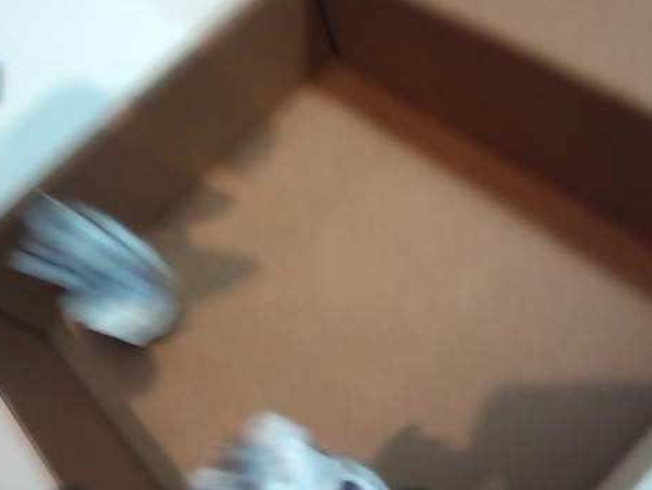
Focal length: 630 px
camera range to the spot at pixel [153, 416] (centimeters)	24.5
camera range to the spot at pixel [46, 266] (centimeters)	23.8
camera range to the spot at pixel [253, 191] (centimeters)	28.2
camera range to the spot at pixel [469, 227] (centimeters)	24.6
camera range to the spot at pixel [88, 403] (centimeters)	24.1
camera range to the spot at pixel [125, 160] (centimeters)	25.6
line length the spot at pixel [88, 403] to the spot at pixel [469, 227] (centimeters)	16.1
